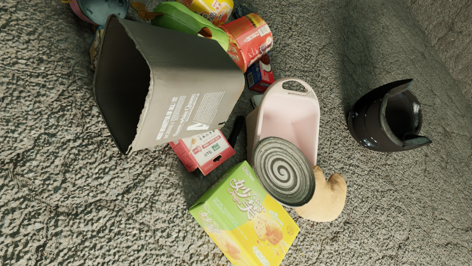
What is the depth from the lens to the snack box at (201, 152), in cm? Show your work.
Edge pixels: (181, 162), (222, 133)
True size parallel to the image plane ~ 11.1 cm
Size in pixels = sqrt((222 - 181)**2 + (162 - 133)**2) = 50 px
Focal length ~ 340 px
Depth = focal length * true size / size in pixels = 340 * 11.1 / 50 = 75.5 cm
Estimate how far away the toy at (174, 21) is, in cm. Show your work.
Edge pixels: (130, 3), (228, 38)
True size parallel to the image plane ~ 23.9 cm
Size in pixels = sqrt((228 - 130)**2 + (38 - 3)**2) = 104 px
Depth = focal length * true size / size in pixels = 340 * 23.9 / 104 = 78.1 cm
